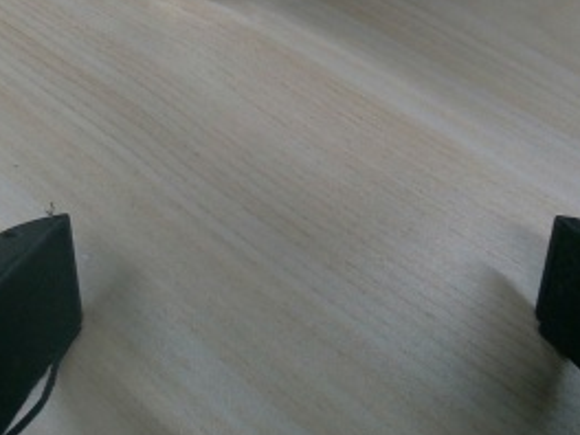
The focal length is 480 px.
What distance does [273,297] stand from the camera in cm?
10.0

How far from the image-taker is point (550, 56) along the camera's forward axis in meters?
0.13

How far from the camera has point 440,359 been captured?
0.10 meters

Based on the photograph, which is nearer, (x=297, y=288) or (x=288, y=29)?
(x=297, y=288)

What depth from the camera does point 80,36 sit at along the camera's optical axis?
0.418 ft

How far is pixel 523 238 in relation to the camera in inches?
4.27

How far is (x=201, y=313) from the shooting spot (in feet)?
0.32

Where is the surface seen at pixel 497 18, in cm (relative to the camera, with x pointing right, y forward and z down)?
(5.9, 13.7, -5.7)

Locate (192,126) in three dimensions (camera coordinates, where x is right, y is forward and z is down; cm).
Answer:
(-2.4, 11.7, -2.3)

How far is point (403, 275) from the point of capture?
10.3 cm

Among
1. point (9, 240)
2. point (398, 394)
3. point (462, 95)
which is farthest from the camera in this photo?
point (462, 95)

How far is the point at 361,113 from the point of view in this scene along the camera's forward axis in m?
0.12

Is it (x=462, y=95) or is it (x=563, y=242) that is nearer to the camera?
(x=563, y=242)

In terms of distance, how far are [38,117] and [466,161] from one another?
0.348ft

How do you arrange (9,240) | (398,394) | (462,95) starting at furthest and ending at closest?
(462,95), (398,394), (9,240)

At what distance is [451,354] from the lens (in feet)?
0.32

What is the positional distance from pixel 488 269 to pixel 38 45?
0.13 meters

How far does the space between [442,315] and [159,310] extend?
5.8 centimetres

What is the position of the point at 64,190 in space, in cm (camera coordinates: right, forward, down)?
(-5.2, 10.8, -0.6)

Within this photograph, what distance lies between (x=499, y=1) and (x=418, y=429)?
12.0 cm

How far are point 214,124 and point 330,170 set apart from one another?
0.03 m

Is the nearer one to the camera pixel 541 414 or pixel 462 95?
pixel 541 414

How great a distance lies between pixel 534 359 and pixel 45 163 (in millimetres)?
115
